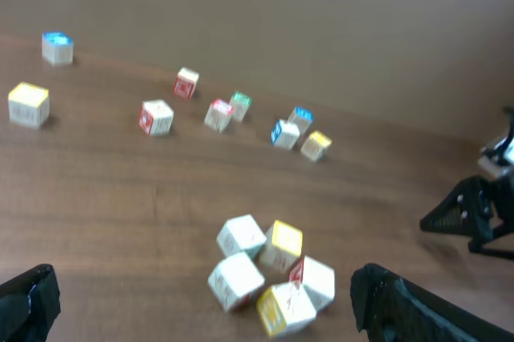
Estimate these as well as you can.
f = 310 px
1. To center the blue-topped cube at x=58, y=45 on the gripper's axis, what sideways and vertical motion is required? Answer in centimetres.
21.3cm to the left and 4.0cm up
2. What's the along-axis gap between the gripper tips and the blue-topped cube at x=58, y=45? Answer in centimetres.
38.9cm
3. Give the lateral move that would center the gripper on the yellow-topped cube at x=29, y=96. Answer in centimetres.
19.2cm to the left
